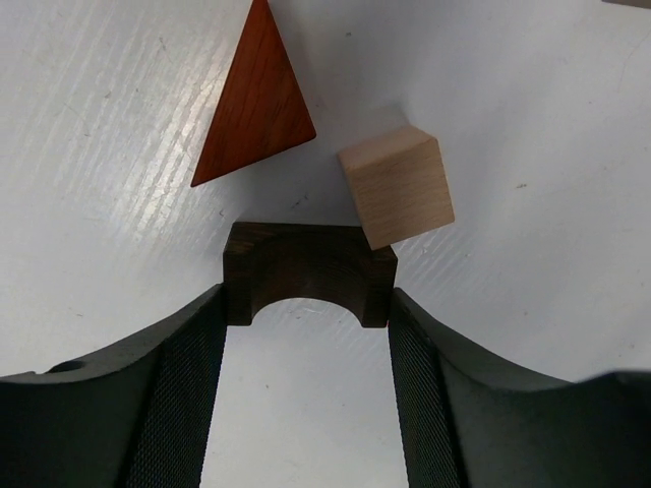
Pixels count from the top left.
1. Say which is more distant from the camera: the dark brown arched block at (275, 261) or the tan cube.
the dark brown arched block
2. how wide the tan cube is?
2.9 centimetres
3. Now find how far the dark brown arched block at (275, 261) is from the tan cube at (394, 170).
5.4 centimetres
